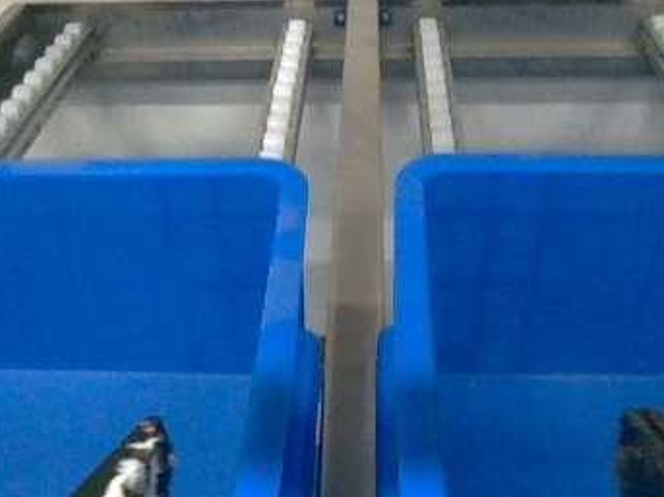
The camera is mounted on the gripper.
Measured along the approach axis, the fingertips are short of the metal rail at [353, 364] by 31.5 cm.
